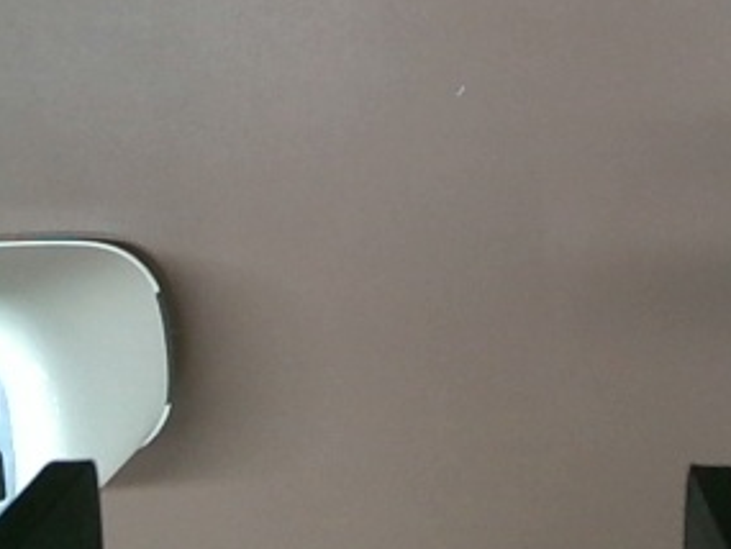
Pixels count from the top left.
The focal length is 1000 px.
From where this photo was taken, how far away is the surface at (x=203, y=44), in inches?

The surface at (x=203, y=44) sits about 23 in away.

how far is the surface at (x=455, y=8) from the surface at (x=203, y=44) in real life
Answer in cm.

~15 cm

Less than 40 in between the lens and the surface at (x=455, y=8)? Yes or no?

Yes

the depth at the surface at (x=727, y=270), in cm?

59 cm from the camera.

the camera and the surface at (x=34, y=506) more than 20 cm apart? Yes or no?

No

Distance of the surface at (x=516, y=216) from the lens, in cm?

Somewhere near 59 cm.

